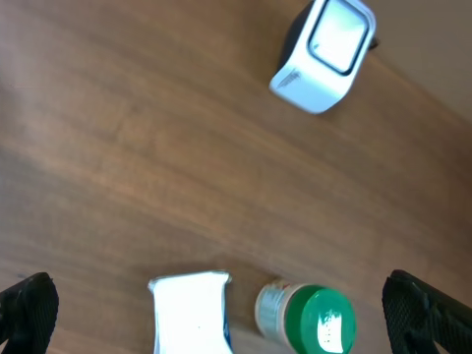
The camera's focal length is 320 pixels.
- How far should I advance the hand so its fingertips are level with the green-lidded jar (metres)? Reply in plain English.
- The remaining forward travel before the fingers are even with the green-lidded jar is 0.130 meters.
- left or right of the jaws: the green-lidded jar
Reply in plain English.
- The green-lidded jar is positioned to the gripper's right.
